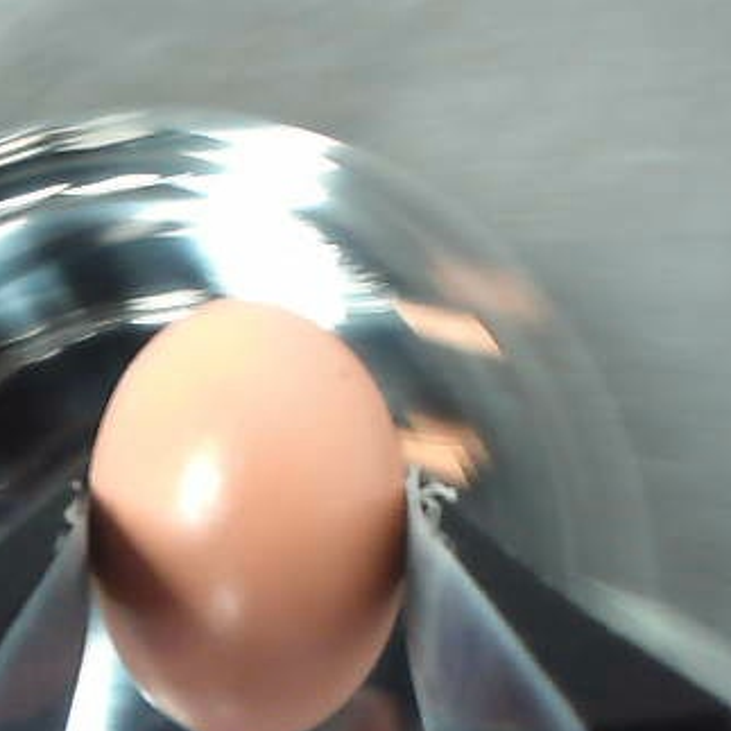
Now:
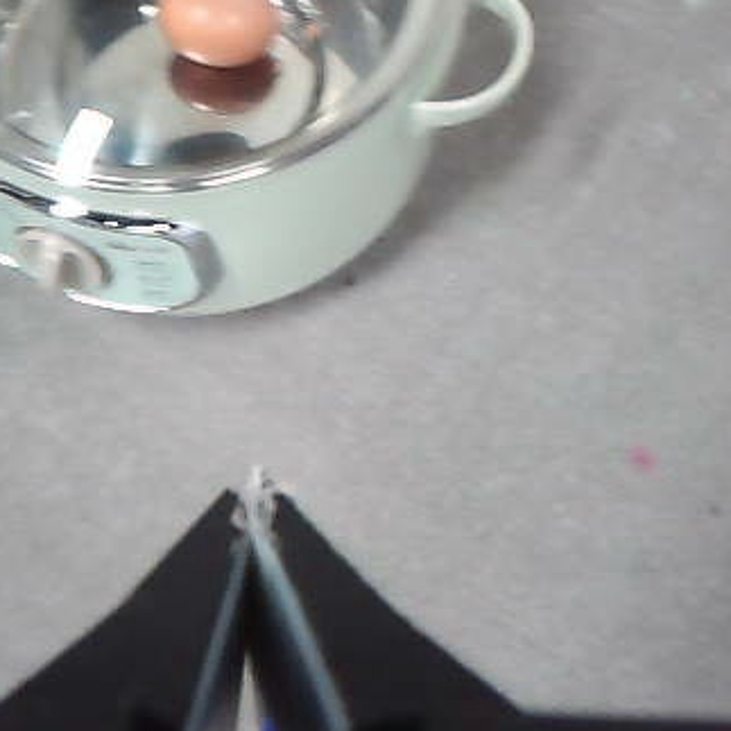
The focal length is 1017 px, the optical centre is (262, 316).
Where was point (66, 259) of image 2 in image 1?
out of view
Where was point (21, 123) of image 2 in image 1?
out of view
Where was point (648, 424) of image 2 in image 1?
out of view
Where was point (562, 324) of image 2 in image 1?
out of view
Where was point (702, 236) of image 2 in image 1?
out of view
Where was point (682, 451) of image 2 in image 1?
out of view
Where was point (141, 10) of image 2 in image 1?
hidden
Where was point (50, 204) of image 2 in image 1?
out of view
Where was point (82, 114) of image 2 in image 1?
hidden
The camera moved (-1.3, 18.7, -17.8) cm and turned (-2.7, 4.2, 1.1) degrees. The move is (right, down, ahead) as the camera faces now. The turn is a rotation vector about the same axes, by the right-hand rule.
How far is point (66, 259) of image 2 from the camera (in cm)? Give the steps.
In image 1: out of view, so can't triangulate
Depth by eye ≈ 41.1 cm
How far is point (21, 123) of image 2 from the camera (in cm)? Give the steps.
In image 1: out of view, so can't triangulate
Depth by eye ≈ 48.6 cm
